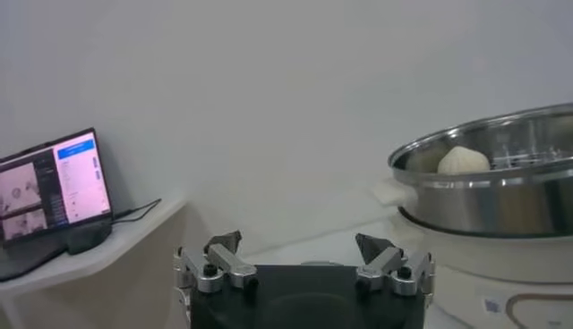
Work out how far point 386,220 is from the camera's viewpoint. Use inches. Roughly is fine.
30
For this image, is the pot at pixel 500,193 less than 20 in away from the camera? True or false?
true
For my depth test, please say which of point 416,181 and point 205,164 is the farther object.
point 205,164
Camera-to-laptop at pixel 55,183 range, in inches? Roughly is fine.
31
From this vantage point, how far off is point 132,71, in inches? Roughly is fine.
29
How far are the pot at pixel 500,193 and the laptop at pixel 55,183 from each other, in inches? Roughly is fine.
39
